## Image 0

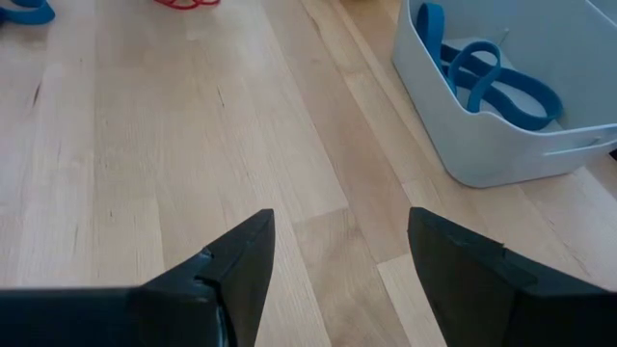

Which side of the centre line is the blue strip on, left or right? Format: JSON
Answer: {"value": "right"}
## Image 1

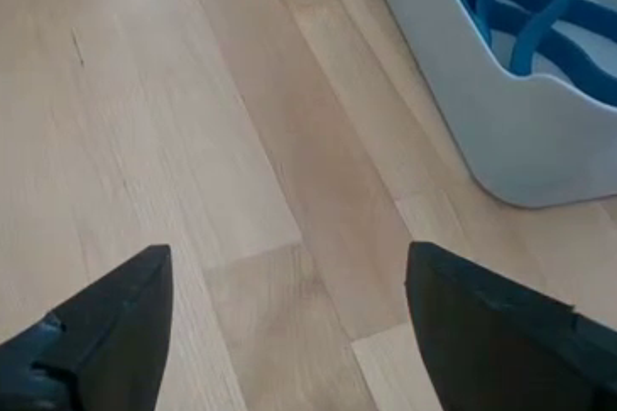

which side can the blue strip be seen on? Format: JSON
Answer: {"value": "right"}
